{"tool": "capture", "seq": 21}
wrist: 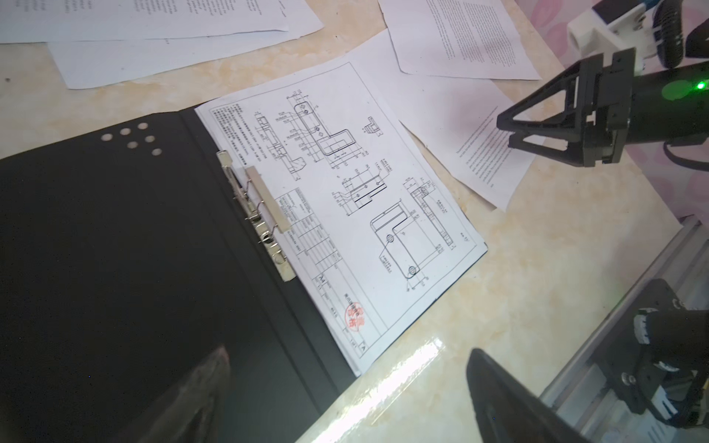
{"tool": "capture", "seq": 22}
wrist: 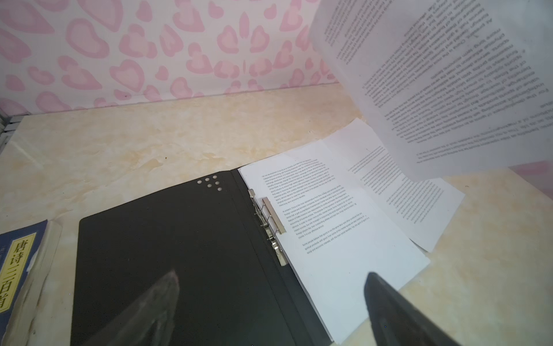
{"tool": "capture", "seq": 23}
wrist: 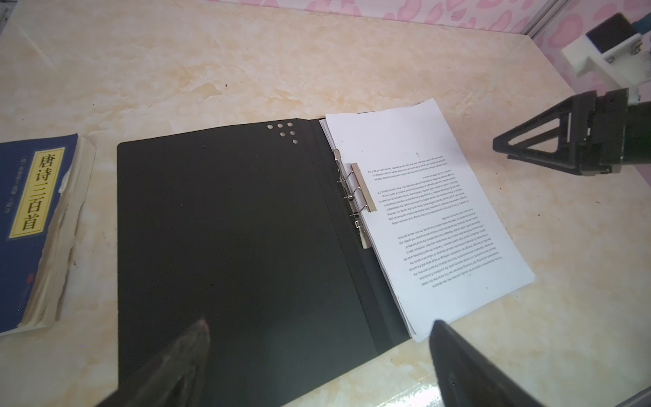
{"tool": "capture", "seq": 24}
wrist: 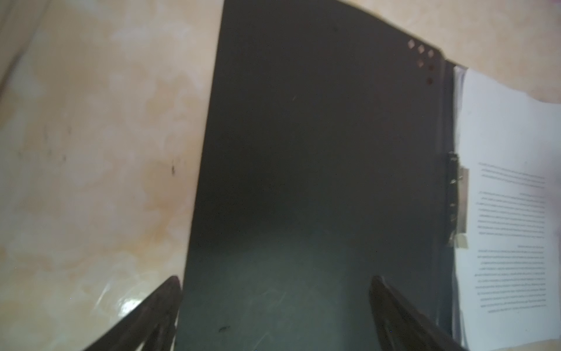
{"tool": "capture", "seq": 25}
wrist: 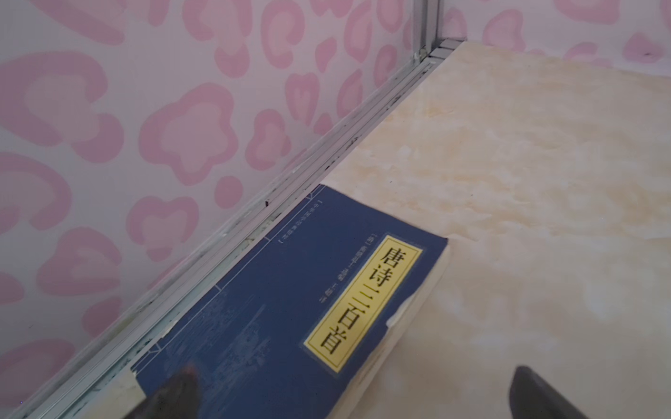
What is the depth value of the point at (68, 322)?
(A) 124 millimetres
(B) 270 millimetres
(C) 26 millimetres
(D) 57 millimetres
(B)
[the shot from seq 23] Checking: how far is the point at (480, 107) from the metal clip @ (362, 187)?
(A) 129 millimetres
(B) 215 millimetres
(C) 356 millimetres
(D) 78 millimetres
(C)
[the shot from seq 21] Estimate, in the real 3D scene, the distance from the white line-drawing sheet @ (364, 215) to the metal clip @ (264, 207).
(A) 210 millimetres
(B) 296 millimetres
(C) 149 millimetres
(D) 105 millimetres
(D)
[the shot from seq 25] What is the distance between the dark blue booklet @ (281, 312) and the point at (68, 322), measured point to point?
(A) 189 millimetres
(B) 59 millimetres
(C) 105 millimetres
(A)
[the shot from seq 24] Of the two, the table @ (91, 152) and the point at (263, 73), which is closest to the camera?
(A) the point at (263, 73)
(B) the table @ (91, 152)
(B)
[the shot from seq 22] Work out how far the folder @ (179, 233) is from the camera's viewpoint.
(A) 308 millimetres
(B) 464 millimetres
(A)
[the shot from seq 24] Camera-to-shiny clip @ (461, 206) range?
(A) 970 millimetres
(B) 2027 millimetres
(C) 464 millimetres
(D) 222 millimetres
(D)
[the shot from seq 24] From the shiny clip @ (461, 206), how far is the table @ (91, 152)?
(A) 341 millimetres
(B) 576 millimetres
(A)
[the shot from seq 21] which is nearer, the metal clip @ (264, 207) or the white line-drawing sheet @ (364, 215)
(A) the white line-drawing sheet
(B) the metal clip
(B)
